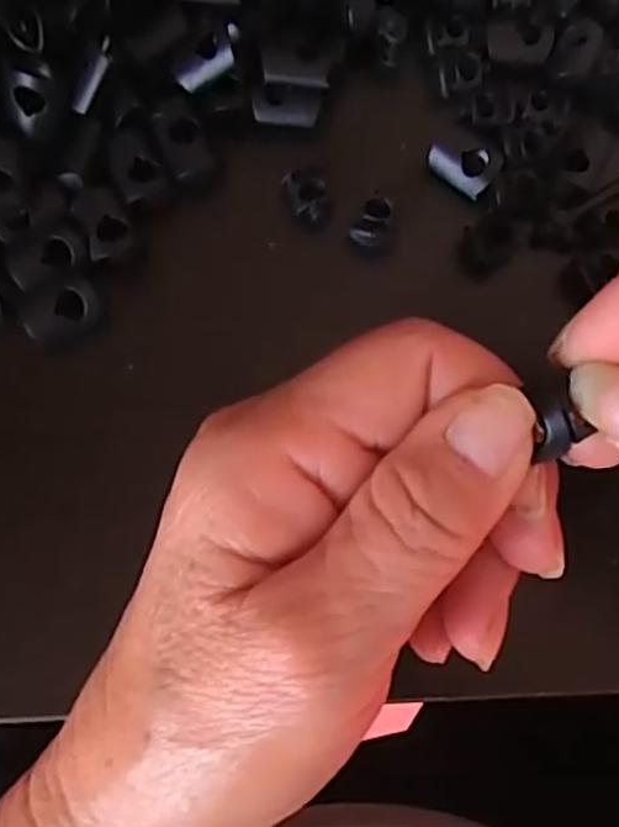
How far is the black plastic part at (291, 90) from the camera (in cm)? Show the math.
Opposite edges: (289, 43), (289, 127)
Actual span ≈ 2.4 cm
Apparent span = 127 - 43 = 84 px
Focal length ≈ 780 px
Distance = focal length * actual span / apparent span = 780 * 2.4 / 84 = 22.3 cm
